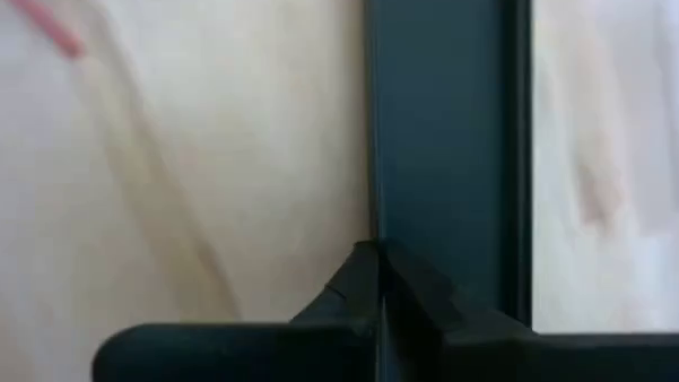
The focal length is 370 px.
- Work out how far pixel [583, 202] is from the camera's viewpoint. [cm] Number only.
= 14.8
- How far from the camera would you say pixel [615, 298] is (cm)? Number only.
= 15.9
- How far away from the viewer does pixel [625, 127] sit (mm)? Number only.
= 155
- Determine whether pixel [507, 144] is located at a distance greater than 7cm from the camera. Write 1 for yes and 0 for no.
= 1
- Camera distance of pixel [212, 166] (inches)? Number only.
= 3.7
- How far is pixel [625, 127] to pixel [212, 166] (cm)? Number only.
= 16.9
